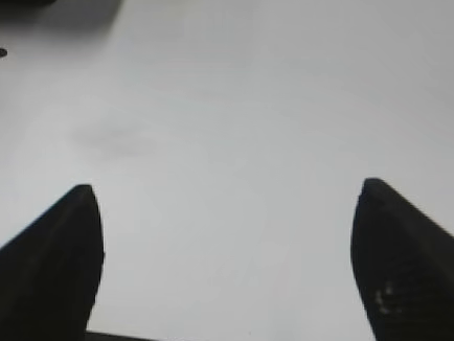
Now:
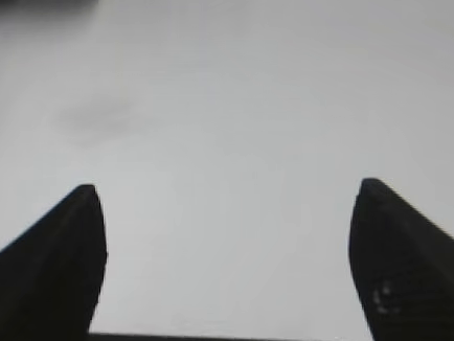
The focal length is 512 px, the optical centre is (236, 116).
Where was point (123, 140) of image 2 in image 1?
[124, 164]
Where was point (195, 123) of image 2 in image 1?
[188, 154]
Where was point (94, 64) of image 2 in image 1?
[103, 89]
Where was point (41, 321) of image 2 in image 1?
on the gripper
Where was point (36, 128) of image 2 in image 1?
[47, 145]
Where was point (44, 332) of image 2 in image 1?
on the gripper
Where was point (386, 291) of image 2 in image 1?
on the gripper
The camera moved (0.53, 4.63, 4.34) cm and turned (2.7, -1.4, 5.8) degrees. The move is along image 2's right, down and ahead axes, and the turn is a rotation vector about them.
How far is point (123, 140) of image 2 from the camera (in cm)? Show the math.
Same point in image 1: (124, 164)
Lens distortion: small
Corrected for the turn = (124, 164) rotated by (-2.7, 1.4, -5.8) degrees = (143, 199)
Parallax in y = 199 - 140 = 59 px
Pixels from centre = 199 - 116 = 83 px
Depth = (focal length × move down - pixels from centre × move ahead) / parallax = (512 × 4.63 - 83 × 4.34) / 59 = (2370.56 - 360.22) / 59 = 2010.34 / 59 = 34.1 cm
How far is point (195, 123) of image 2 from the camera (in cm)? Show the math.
Same point in image 1: (188, 154)
Lens distortion: small
Corrected for the turn = (188, 154) rotated by (-2.7, 1.4, -5.8) degrees = (206, 182)
Parallax in y = 182 - 123 = 59 px
Pixels from centre = 182 - 116 = 66 px
Depth = (focal length × move down - pixels from centre × move ahead) / parallax = (512 × 4.63 - 66 × 4.34) / 59 = (2370.56 - 286.44) / 59 = 2084.12 / 59 = 35.3 cm
